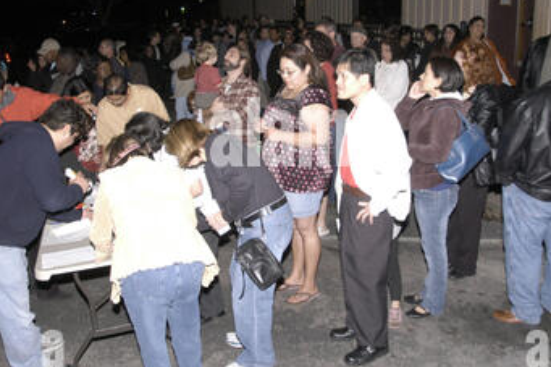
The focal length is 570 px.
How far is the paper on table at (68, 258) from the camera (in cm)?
336.7
